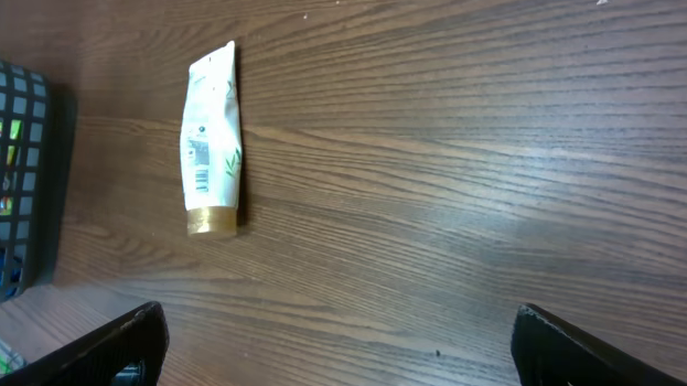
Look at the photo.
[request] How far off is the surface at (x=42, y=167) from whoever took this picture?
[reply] The camera sees the surface at (x=42, y=167) at a depth of 52.5cm.
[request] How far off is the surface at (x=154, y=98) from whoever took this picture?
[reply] The camera sees the surface at (x=154, y=98) at a depth of 46.8cm.
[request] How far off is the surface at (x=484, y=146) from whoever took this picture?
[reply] The camera sees the surface at (x=484, y=146) at a depth of 28.1cm.
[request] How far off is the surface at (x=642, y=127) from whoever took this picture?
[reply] The camera sees the surface at (x=642, y=127) at a depth of 23.7cm.
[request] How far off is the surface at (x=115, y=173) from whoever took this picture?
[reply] The camera sees the surface at (x=115, y=173) at a depth of 50.2cm.
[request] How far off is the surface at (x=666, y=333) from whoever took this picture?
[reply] The camera sees the surface at (x=666, y=333) at a depth of 22.8cm.
